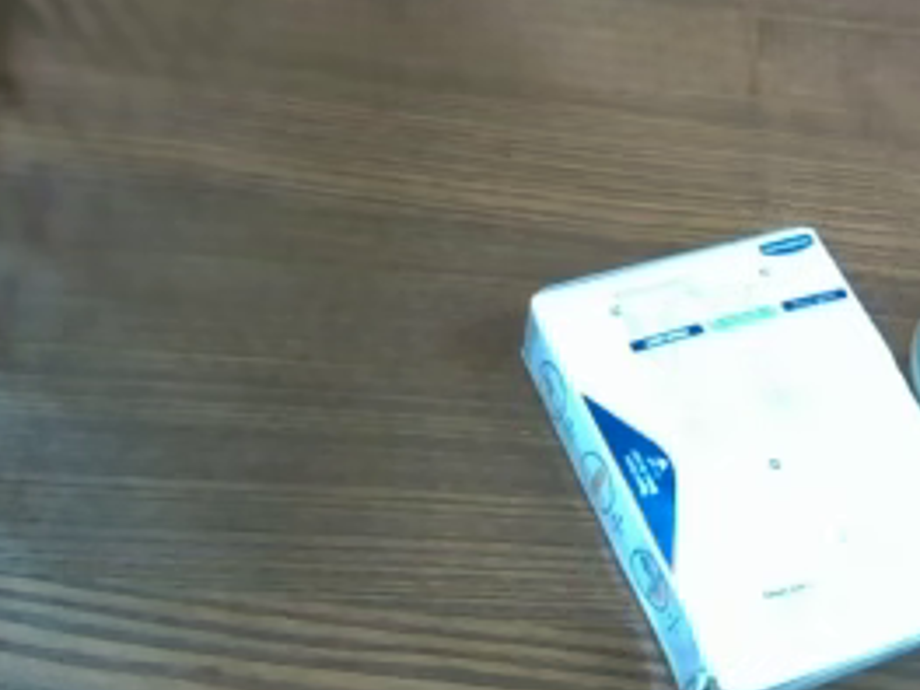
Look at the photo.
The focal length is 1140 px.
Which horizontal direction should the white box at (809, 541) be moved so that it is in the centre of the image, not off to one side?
left

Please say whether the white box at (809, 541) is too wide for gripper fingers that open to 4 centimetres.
yes

